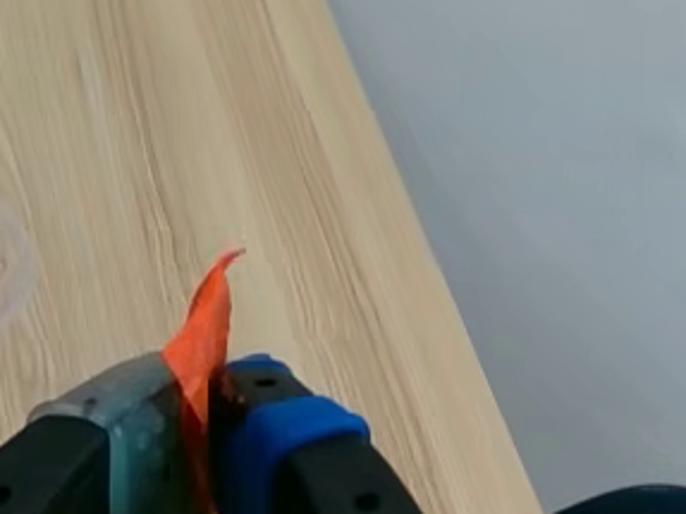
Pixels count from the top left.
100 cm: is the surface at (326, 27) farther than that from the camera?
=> No
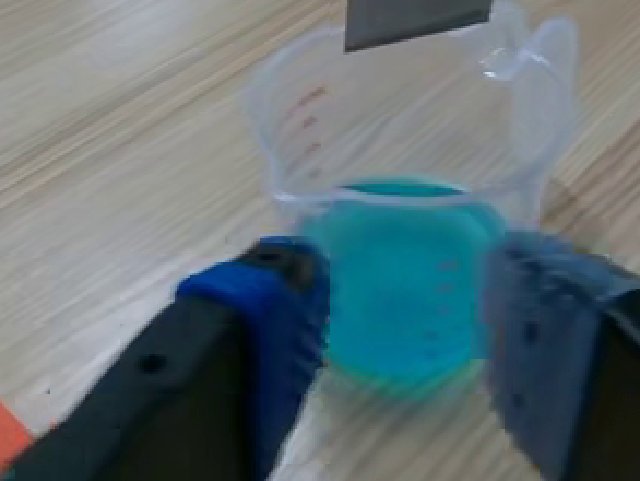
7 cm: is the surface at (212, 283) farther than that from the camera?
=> Yes
